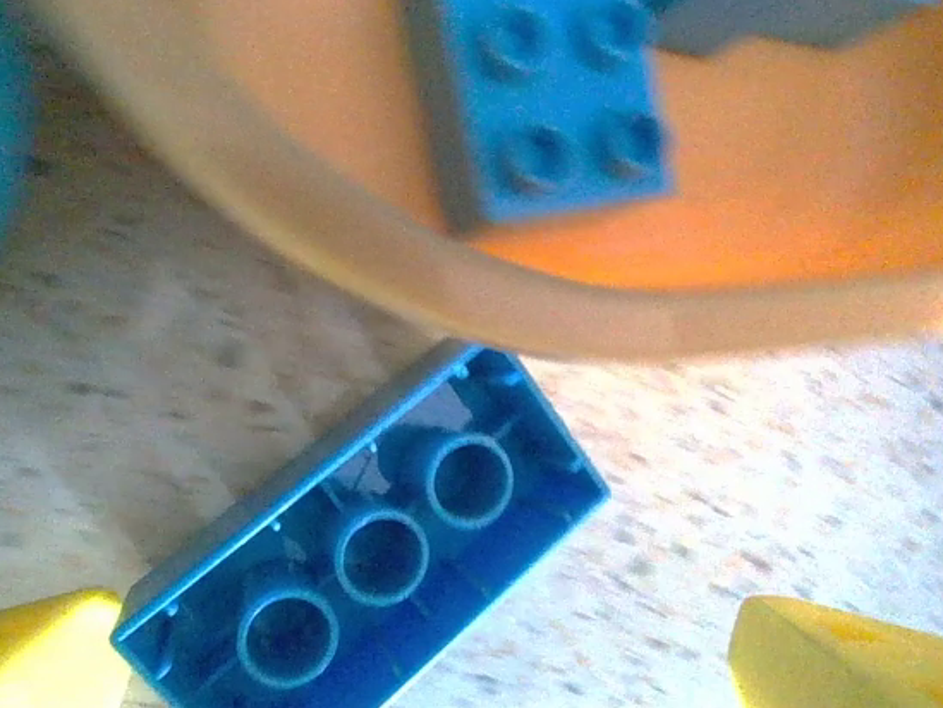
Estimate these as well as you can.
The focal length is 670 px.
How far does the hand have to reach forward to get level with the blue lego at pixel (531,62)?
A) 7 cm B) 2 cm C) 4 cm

C

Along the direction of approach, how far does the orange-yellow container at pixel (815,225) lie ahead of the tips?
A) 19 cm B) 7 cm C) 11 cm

B

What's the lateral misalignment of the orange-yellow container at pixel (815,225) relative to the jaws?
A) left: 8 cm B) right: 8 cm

B

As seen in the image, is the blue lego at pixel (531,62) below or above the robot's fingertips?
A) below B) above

B

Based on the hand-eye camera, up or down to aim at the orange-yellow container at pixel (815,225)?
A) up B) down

A

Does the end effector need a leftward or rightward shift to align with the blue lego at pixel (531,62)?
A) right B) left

A

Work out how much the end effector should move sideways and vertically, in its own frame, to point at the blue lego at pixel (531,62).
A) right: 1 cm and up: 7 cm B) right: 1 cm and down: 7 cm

A

